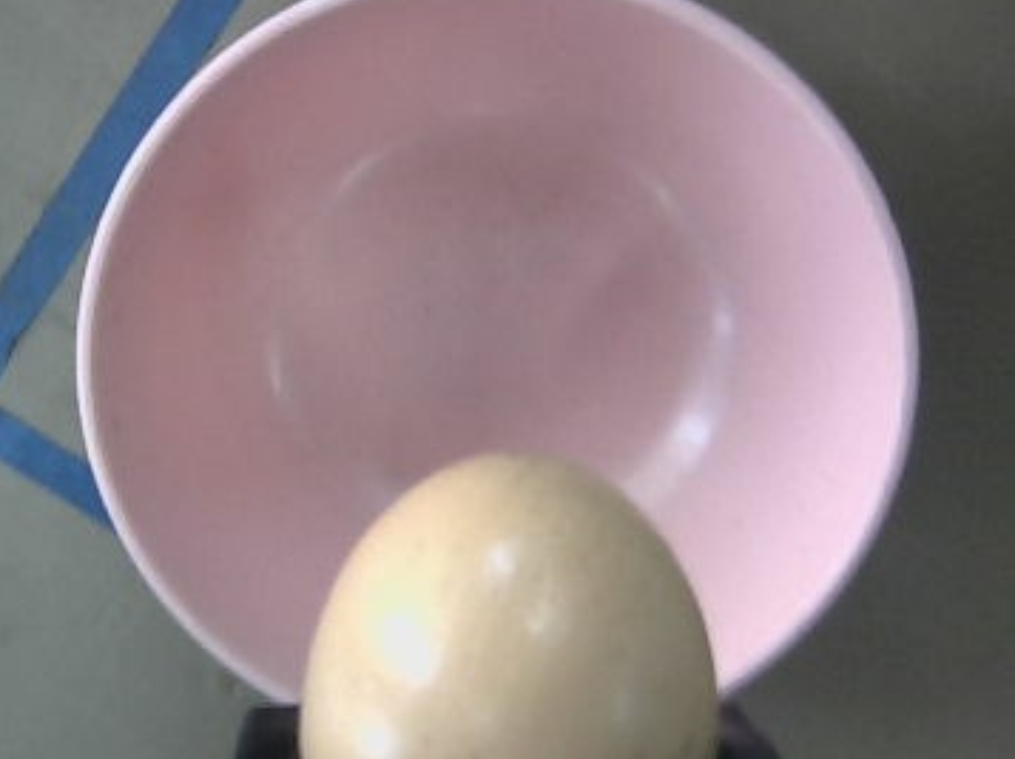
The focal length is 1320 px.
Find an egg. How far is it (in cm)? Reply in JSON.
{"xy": [513, 689], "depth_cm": 13.4}
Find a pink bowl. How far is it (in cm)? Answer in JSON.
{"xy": [487, 200], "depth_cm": 25.2}
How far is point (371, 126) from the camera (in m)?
0.242
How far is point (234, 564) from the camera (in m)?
0.236
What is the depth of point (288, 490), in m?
0.253
